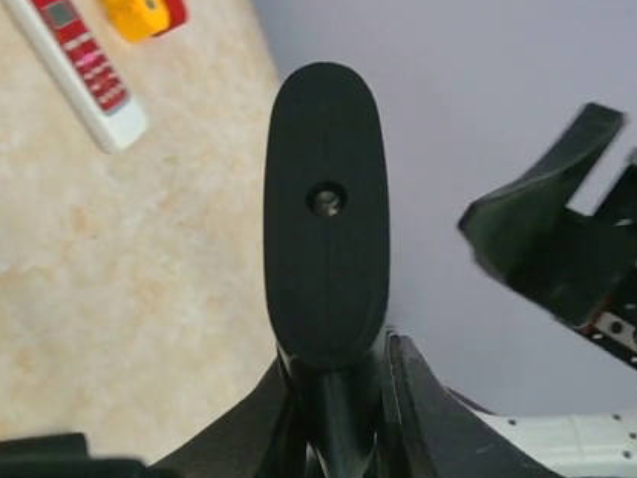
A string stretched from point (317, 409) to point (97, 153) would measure 452mm.
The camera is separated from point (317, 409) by 97mm.
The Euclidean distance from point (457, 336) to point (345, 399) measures 851mm.
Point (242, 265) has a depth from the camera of 644mm.
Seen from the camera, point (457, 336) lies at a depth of 915mm.
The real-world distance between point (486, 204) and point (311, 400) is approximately 187mm.
